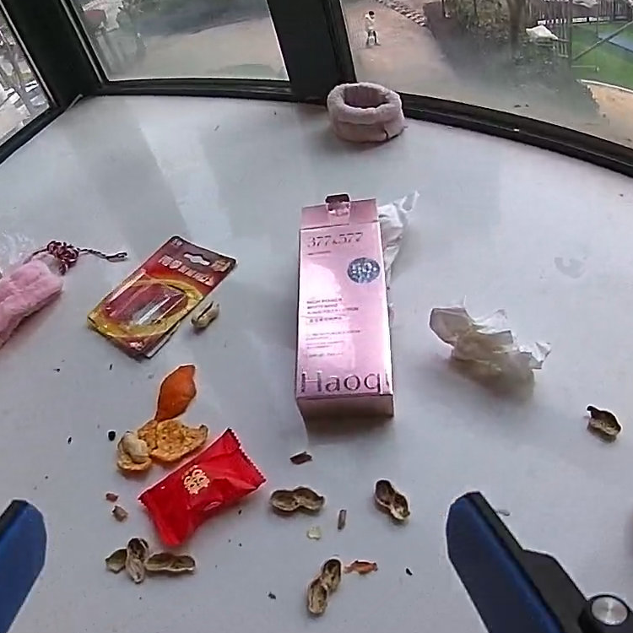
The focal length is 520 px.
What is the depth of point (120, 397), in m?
0.377
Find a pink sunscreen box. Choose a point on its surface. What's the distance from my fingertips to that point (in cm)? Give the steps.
Where the fingertips would meet: pixel (247, 509), depth: about 12.9 cm
Pink sunscreen box: pixel (340, 305), depth: about 32.1 cm
Ahead = object depth - fingertip depth = 32.1 - 12.9 = 19.2 cm
Right of the fingertips: about 6.0 cm
Down from the fingertips: about -7.5 cm
Distance = sqrt(ahead^2 + right^2 + down^2) = sqrt(19.2^2 + 6.0^2 + (-7.5)^2) = 21.5 cm
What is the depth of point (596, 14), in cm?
28.5
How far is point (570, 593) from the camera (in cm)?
6.9
